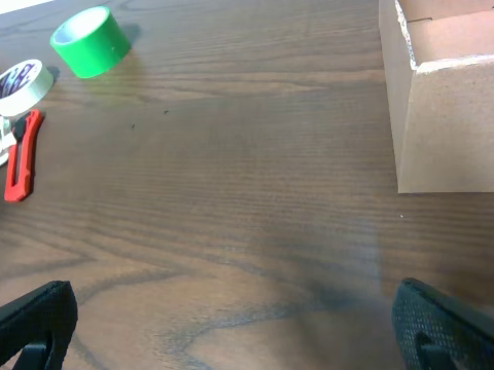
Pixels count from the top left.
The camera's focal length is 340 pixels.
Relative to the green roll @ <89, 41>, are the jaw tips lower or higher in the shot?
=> lower
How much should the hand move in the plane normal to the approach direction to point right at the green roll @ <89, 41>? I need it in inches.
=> left 6.9 in, up 2.4 in
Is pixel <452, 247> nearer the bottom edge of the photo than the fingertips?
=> no
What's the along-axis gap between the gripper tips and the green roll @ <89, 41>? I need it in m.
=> 0.365 m
